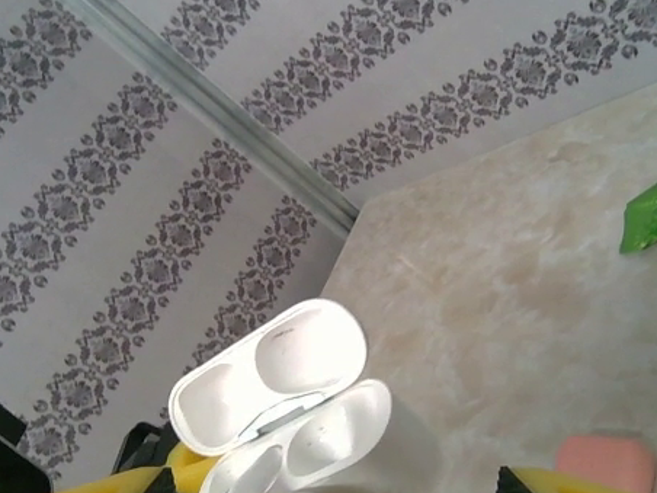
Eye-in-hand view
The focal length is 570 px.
[request] Camera distance of point [76, 396]? (Unit: millimetres) Tell me briefly.
[reply] In camera coordinates, point [76, 396] has a depth of 662 mm.
[request] How much distance separates the camera from point [428, 272]? (Unit: millimetres) Tell me briefly.
[reply] The depth at point [428, 272] is 642 mm.
[request] From where this photo was taken, how far away is point [180, 80]? (Unit: millimetres) Tell me briefly.
[reply] The distance from the camera to point [180, 80] is 801 mm.
[request] How far does point [258, 250] lie from the point of view of this shot? (Unit: millimetres) Tell me briefly.
[reply] Judging by eye, point [258, 250] is 841 mm from the camera.
[request] Report the depth value at point [246, 263]. (Unit: millimetres) Answer in a sentence.
[reply] From the viewpoint of this photo, point [246, 263] is 826 mm away.
[request] how far apart point [428, 272] and point [76, 396]
(Unit: millimetres) Tell me briefly.
[reply] The distance of point [428, 272] from point [76, 396] is about 434 mm.
[request] Can you tell how much farther the camera is from point [234, 101] than from point [362, 306]? (Unit: millimetres) Answer in a sentence.
[reply] Behind point [362, 306], at a greater camera distance, sits point [234, 101], by 123 mm.
